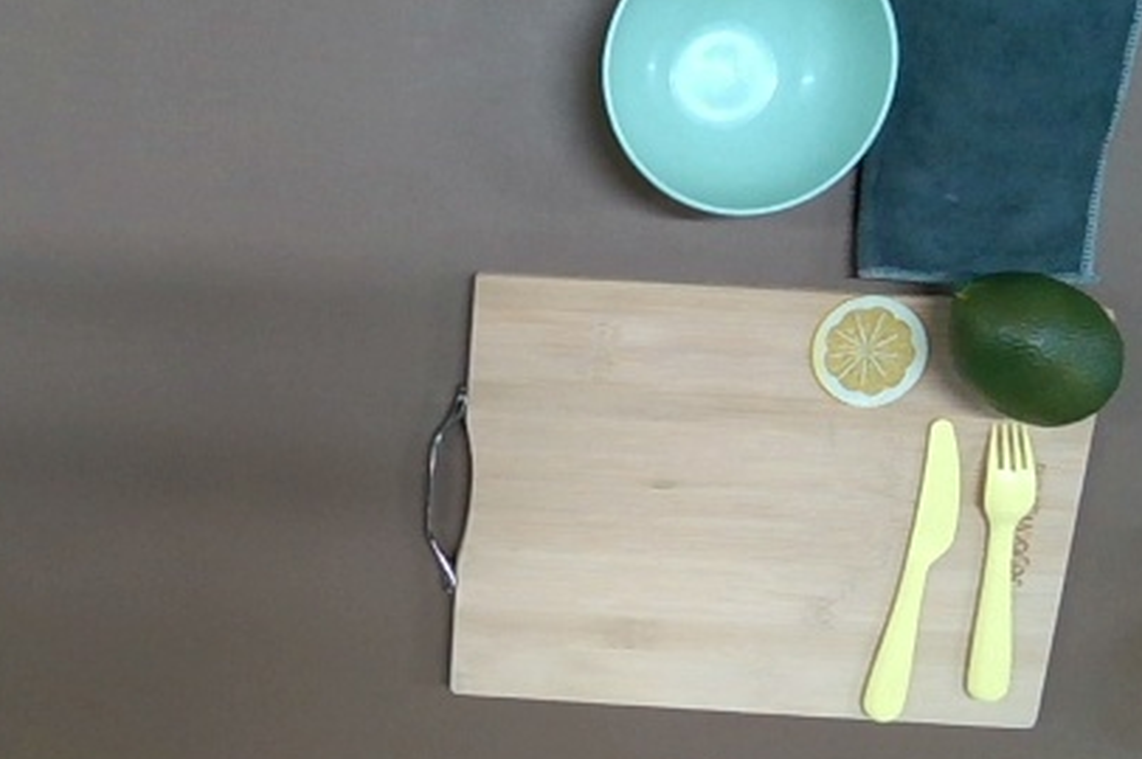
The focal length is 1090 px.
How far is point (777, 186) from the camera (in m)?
0.521
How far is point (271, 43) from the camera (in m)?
0.550
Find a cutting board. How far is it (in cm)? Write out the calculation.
Position in the image: (687, 524)
Edge pixels: (469, 483), (1076, 519)
Size in pixels = √((1076 − 469)² + (519 − 483)²) = 608 px
Physical size ≈ 32.6 cm
Depth = focal length × physical size ÷ size in pixels = 1090 × 32.6 ÷ 608 = 58.4 cm
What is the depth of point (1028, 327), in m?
0.502
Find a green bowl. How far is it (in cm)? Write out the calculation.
Position in the image: (752, 46)
Edge pixels: (603, 64), (895, 64)
Size in pixels = 895 − 603 = 292 px
Physical size ≈ 13.3 cm
Depth = focal length × physical size ÷ size in pixels = 1090 × 13.3 ÷ 292 = 49.6 cm
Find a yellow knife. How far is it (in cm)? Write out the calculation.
Position in the image: (938, 501)
Edge pixels: (883, 722), (955, 430)
Size in pixels = √((955 − 883)² + (722 − 430)²) = 301 px
Physical size ≈ 16.8 cm
Depth = focal length × physical size ÷ size in pixels = 1090 × 16.8 ÷ 301 = 60.8 cm
